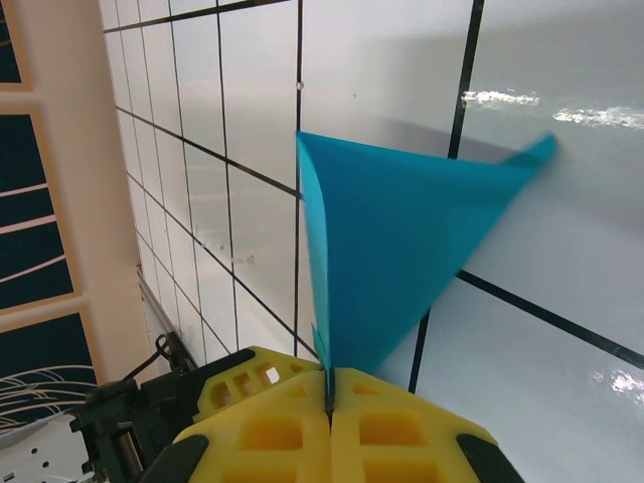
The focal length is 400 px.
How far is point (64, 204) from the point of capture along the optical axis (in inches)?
25.13

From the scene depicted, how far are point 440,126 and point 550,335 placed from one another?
0.08 meters

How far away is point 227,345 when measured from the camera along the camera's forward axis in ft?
1.31

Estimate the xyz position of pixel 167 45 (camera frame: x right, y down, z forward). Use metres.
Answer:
(-0.138, -0.179, 0.353)

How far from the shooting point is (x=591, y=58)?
0.10m

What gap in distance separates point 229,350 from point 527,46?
365 millimetres

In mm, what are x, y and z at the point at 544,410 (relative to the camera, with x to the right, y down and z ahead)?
(75, 55, 132)

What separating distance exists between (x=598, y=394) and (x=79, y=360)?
2.816 feet

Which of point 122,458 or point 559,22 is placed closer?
point 559,22

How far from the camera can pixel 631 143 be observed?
0.320 ft

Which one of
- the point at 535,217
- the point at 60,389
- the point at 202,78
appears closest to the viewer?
the point at 535,217

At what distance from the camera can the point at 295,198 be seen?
0.763 ft

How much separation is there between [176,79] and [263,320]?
22.7cm

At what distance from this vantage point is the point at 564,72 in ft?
0.35

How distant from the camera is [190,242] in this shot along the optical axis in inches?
16.79

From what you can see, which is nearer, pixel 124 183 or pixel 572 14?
pixel 572 14

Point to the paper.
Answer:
(403, 252)

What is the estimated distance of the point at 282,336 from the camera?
0.949ft
